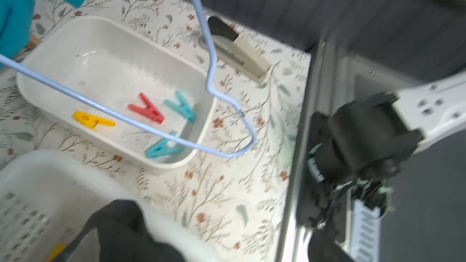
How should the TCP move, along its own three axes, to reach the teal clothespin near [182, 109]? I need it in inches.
Left 1.1 inches, down 3.7 inches, forward 11.2 inches.
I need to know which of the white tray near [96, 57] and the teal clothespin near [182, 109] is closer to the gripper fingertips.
The teal clothespin.
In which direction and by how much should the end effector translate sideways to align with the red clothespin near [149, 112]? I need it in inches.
Left 3.1 inches.
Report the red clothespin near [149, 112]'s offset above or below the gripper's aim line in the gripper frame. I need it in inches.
Down 3.5 inches.
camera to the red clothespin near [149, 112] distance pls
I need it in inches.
14.6 inches.
